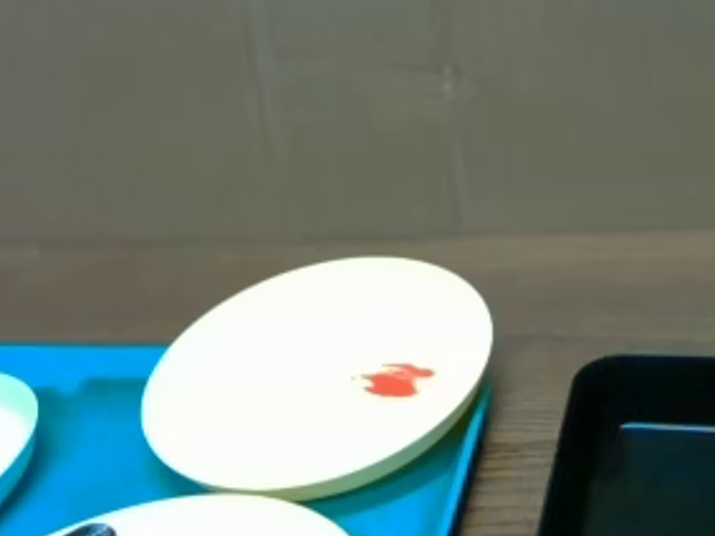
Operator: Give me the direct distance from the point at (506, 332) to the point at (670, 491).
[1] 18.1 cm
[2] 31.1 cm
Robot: 1
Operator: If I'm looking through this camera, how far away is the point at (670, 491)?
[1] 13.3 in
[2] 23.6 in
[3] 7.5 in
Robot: 1
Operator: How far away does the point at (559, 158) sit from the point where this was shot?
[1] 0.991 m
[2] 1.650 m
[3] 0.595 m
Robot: 3
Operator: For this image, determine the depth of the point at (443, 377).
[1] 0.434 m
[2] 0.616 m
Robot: 1
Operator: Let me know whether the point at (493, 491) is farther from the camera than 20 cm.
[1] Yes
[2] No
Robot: 1
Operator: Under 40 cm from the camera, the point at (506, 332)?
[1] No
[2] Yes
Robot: 1
